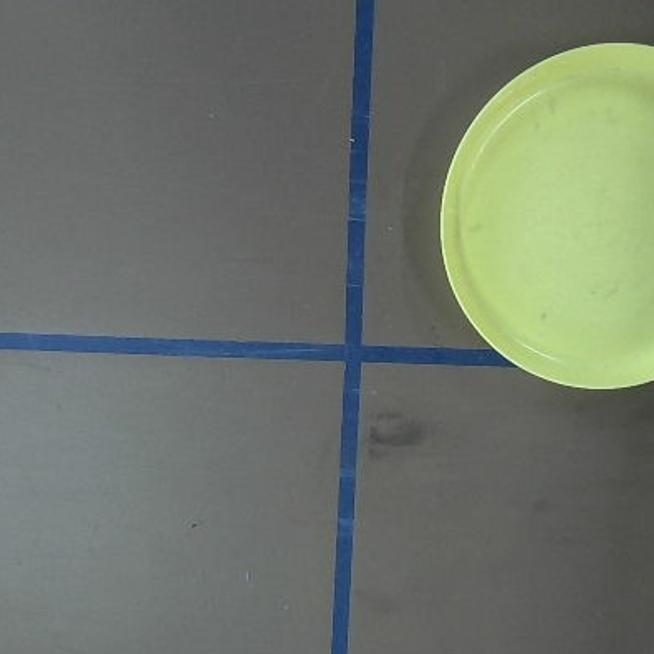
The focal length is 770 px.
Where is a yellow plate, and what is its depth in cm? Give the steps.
Position in the image: (610, 197)
Edges: (609, 43), (609, 386)
Span in the image = 386 - 43 = 343 px
True span ~ 18.5 cm
Depth = focal length * true span / span in the image = 770 * 18.5 / 343 = 41.5 cm
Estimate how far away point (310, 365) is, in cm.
45.3
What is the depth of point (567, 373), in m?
0.439
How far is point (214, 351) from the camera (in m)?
0.452
